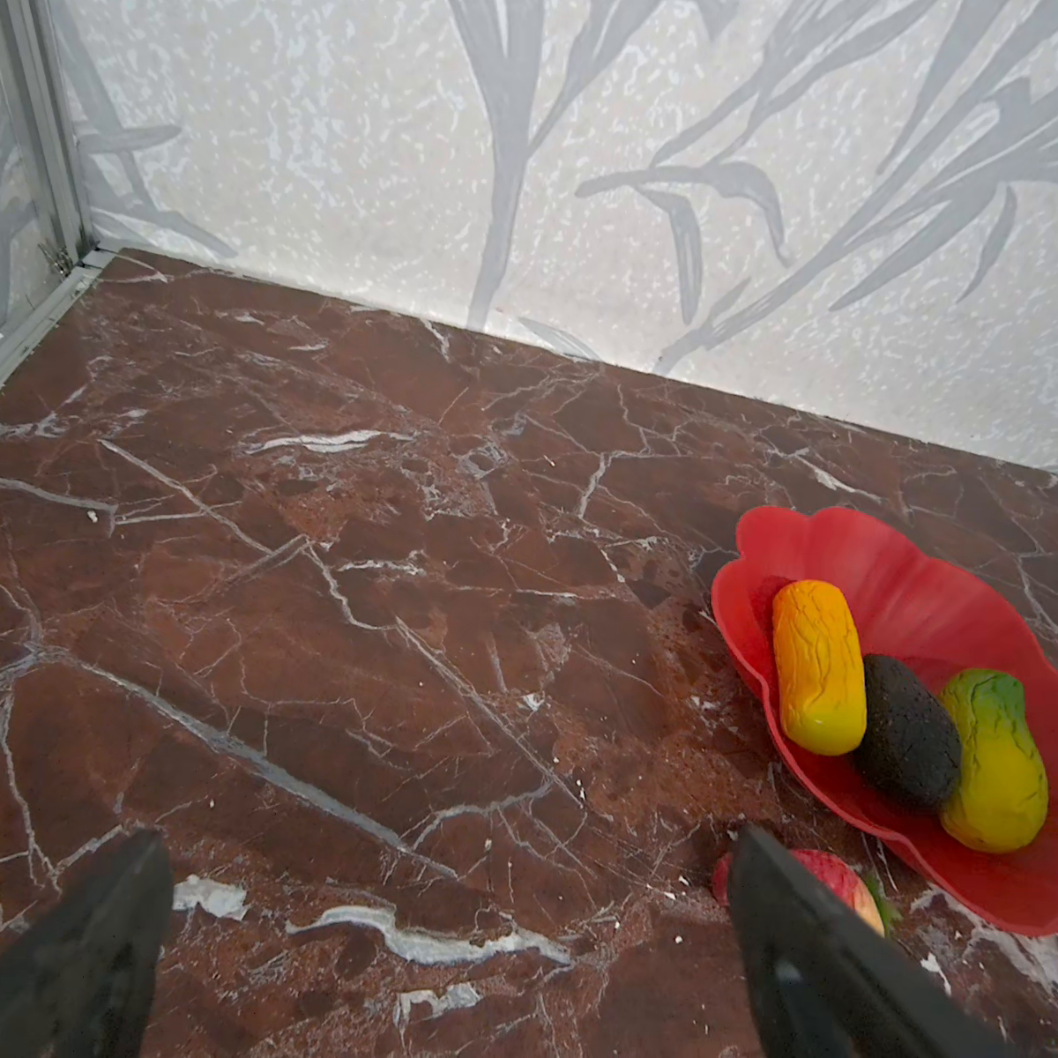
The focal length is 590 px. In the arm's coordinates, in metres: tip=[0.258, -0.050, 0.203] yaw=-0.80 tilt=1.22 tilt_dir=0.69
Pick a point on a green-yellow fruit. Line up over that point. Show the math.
Green-yellow fruit: pixel (994, 809)
Spot straight below the gripper: (330, 1016)
Offset right in the image ≈ 0.338 m
Offset up in the image ≈ 0.081 m
Image right, in the arm's axes = (cos(yaw), sin(yaw)) = (cos(-0.80), sin(-0.80)) = (0.697, -0.717)
Image up, in the arm's axes = (-sin(yaw), cos(yaw)) = (0.717, 0.697)
Move = offset right × image right + offset up × image up = 0.338 × (0.697, -0.717) + 0.081 × (0.717, 0.697) = (0.294, -0.186) m
Goal = tip + move = (0.258, -0.050) + (0.294, -0.186) = (0.552, -0.236) m
Distance to move = √(0.294² + (-0.186)²) = 0.348 m
Already lined up (within 0.02 m)? 0.348 ≥ 0.02, so no
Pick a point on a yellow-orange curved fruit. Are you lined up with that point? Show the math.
Yellow-orange curved fruit: pixel (818, 655)
Spot straight below the gripper: (330, 1016)
Offset right in the image ≈ 0.272 m
Offset up in the image ≈ 0.162 m
Image right, in the arm's axes = (cos(yaw), sin(yaw)) = (cos(-0.80), sin(-0.80)) = (0.697, -0.717)
Image up, in the arm's axes = (-sin(yaw), cos(yaw)) = (0.717, 0.697)
Move = offset right × image right + offset up × image up = 0.272 × (0.697, -0.717) + 0.162 × (0.717, 0.697) = (0.306, -0.082) m
Goal = tip + move = (0.258, -0.050) + (0.306, -0.082) = (0.564, -0.132) m
Distance to move = √(0.306² + (-0.082)²) = 0.317 m
Lined up (within 0.02 m)? 0.317 ≥ 0.02, so no
